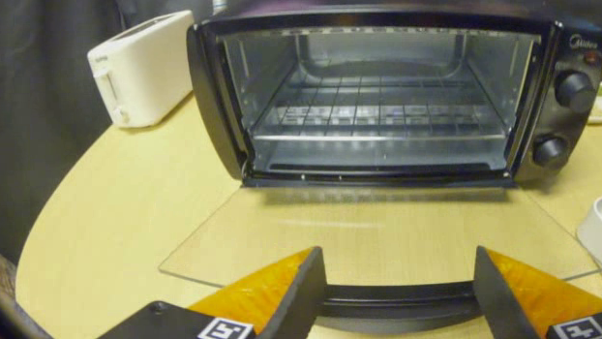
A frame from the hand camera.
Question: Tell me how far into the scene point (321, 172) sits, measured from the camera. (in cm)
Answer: Approx. 30.2 centimeters.

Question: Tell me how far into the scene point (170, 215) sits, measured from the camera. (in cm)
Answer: Approx. 34.3 centimeters.

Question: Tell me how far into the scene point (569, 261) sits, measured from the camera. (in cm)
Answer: Approx. 19.5 centimeters.

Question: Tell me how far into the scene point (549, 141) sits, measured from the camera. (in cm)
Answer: Approx. 21.5 centimeters.

